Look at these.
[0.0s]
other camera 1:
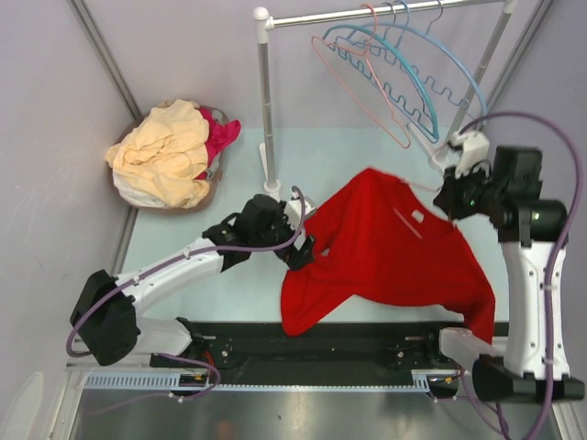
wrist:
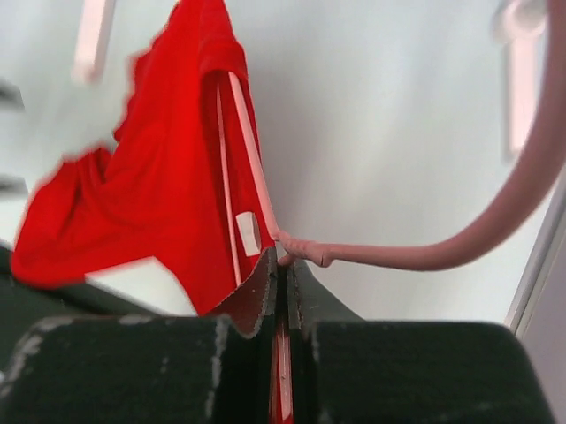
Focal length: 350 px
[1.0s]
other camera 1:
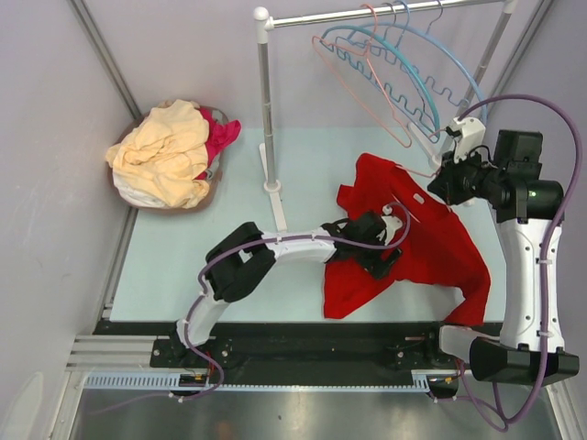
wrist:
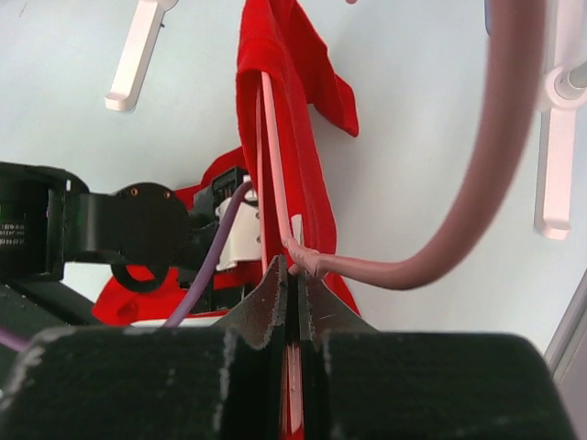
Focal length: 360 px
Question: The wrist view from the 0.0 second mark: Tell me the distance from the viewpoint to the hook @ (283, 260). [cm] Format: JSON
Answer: {"result_cm": 12.6}

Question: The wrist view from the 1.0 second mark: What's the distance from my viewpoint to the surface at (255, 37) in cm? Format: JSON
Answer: {"result_cm": 19.9}

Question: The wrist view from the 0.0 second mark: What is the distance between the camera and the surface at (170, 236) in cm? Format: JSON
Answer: {"result_cm": 43.7}

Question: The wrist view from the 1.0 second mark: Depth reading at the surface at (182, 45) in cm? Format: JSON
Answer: {"result_cm": 50.4}

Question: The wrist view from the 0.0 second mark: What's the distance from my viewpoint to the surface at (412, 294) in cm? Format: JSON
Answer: {"result_cm": 44.7}

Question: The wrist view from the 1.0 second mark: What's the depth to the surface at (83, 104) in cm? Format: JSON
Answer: {"result_cm": 50.8}

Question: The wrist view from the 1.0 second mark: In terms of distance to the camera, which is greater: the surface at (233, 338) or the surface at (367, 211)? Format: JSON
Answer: {"result": "surface at (367, 211)"}

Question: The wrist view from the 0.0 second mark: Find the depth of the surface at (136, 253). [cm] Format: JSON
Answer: {"result_cm": 45.5}

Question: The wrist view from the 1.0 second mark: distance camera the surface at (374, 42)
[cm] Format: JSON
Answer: {"result_cm": 48.1}

